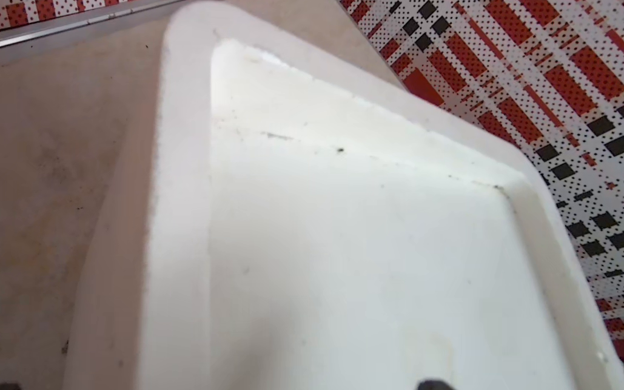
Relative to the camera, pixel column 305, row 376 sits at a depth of 12.8 centimeters.
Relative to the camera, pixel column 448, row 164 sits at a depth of 21.0 centimeters.
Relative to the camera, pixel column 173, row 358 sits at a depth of 7.8 centimeters.
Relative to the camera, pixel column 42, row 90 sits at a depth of 34.5 centimeters.
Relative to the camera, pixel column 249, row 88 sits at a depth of 13.4 centimeters.
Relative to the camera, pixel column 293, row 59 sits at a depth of 13.2 centimeters.
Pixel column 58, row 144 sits 33.6 centimeters from the camera.
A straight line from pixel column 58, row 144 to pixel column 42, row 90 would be 5.8 centimeters long.
